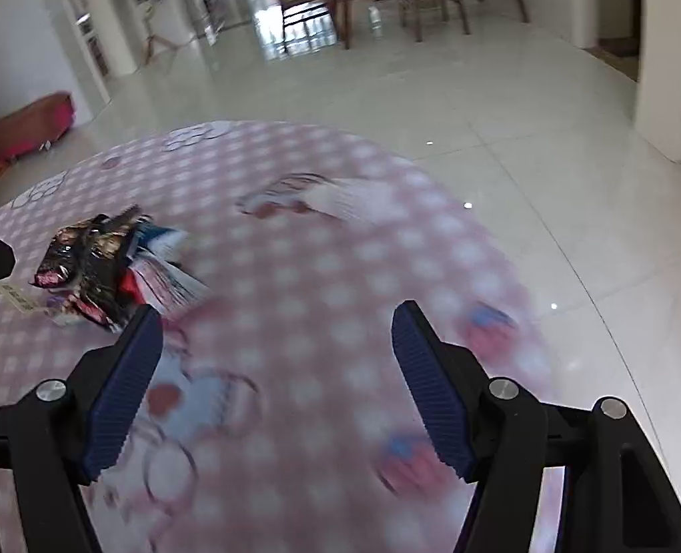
Query: distance the spot at pixel (429,45) and the spot at pixel (65,342)
(in millimetres) A rough figure will do.
Result: About 2563 mm.
Query: distance the spot at pixel (95,248) and the spot at pixel (523,116)
(in millimetres) A rough figure will do.
Result: About 1697 mm.
Query: distance the spot at pixel (120,476) and the spot at pixel (229,302)
(in millimetres) A rough figure will do.
Result: About 102 mm.
Query: Which is further off, the spot at pixel (83,384) or the spot at pixel (65,342)?
Result: The spot at pixel (65,342).
Query: Say the depth of the spot at pixel (95,248). (in millimetres) A rough figure will do.
Result: About 217 mm.
Query: Distance from camera to the spot at pixel (429,45): does it exceed 1000 mm?
Result: Yes.
